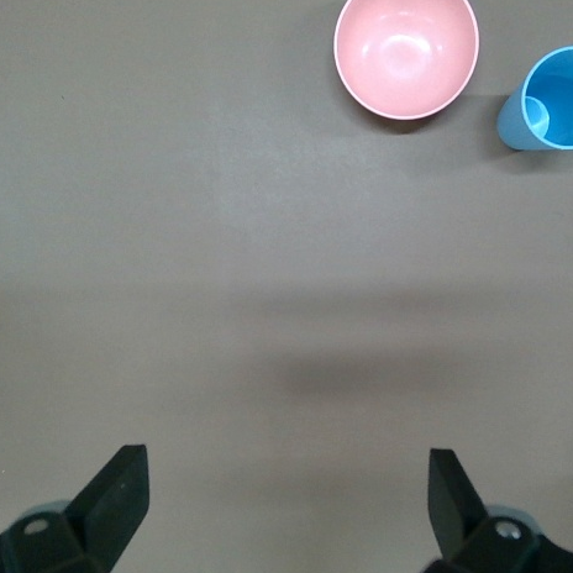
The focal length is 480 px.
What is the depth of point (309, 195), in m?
0.517
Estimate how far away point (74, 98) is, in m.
0.510
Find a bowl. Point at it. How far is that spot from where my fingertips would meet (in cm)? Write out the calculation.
Where the fingertips would meet: at (292, 458), depth: about 16.4 cm
Bowl: at (408, 41), depth: about 47.6 cm
Ahead = object depth - fingertip depth = 47.6 - 16.4 = 31.2 cm
Right of the fingertips: about 9.5 cm
Down from the fingertips: about -30.4 cm
Distance = sqrt(ahead^2 + right^2 + down^2) = sqrt(31.2^2 + 9.5^2 + (-30.4)^2) = 44.6 cm
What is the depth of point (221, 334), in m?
0.541
